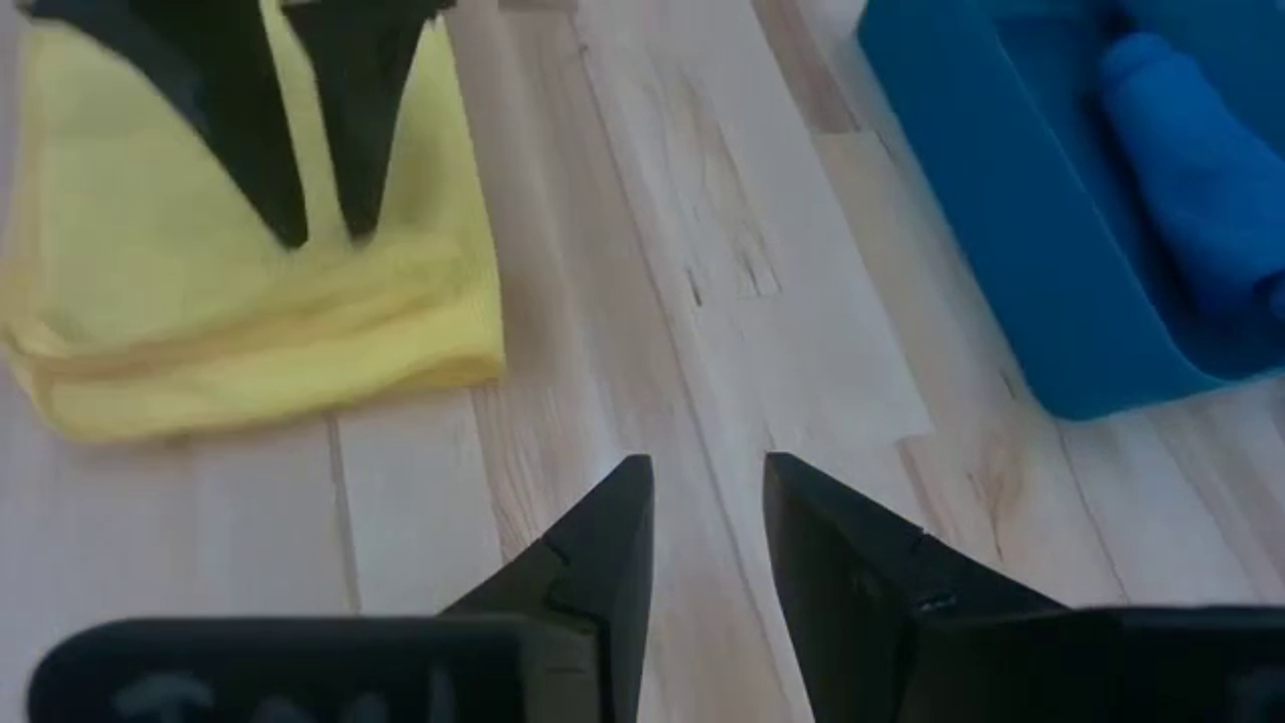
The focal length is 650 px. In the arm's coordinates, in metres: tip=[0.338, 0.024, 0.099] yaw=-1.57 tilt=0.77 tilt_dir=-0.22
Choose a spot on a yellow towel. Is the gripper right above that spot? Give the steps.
Yellow towel: at (185, 330)
Where the gripper would land: (599, 549)
Gap right in the image: about -0.133 m
Gap up in the image: about 0.059 m
Image right, in the arm's axes = (cos(yaw), sin(yaw)) = (cos(-1.57), sin(-1.57)) = (0.001, -1.000)
Image up, in the arm's axes = (-sin(yaw), cos(yaw)) = (1.000, 0.001)
Move = gap right * image right + gap up * image up = -0.133 * (0.001, -1.000) + 0.059 * (1.000, 0.001) = (0.059, 0.133) m
New position = tip + move = (0.338, 0.024) + (0.059, 0.133) = (0.397, 0.157) m
Length of the move = sqrt(0.059^2 + 0.133^2) = 0.145 m
Lined up (within 0.02 m)? 0.145 >= 0.02, so no
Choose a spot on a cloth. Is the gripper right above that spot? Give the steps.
Cloth: at (1211, 171)
Where the gripper would land: (599, 549)
Gap right in the image: about 0.273 m
Gap up in the image: about 0.171 m
Image right, in the arm's axes = (cos(yaw), sin(yaw)) = (cos(-1.57), sin(-1.57)) = (0.001, -1.000)
Image up, in the arm's axes = (-sin(yaw), cos(yaw)) = (1.000, 0.001)
Move = gap right * image right + gap up * image up = 0.273 * (0.001, -1.000) + 0.171 * (1.000, 0.001) = (0.171, -0.273) m
New position = tip + move = (0.338, 0.024) + (0.171, -0.273) = (0.509, -0.249) m
Length of the move = sqrt(0.171^2 + (-0.273)^2) = 0.322 m
Lined up (within 0.02 m)? 0.322 >= 0.02, so no
